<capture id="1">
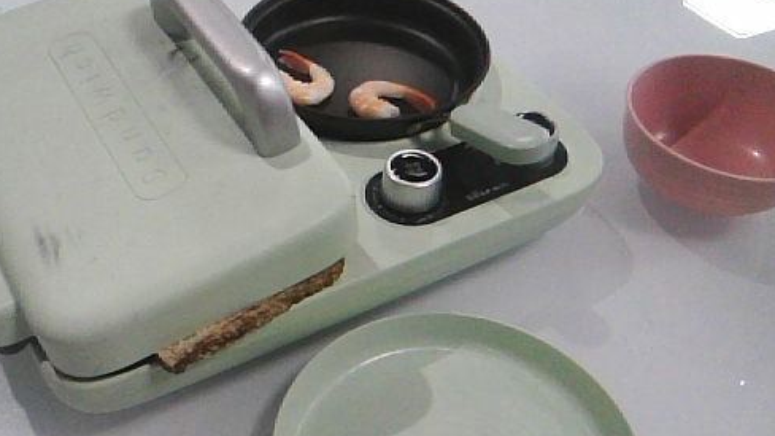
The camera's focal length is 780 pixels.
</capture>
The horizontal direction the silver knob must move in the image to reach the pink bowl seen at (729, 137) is right.
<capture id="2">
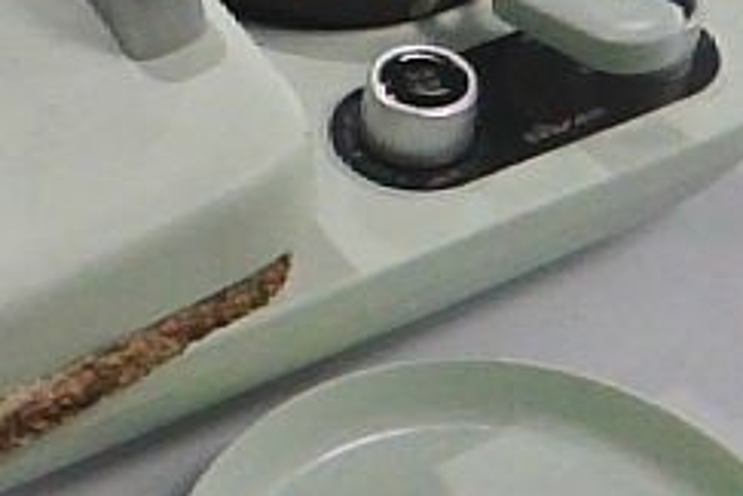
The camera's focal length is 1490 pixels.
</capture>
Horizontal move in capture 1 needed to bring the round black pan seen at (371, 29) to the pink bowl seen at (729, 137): right.
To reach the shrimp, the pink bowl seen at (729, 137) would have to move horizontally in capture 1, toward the left.
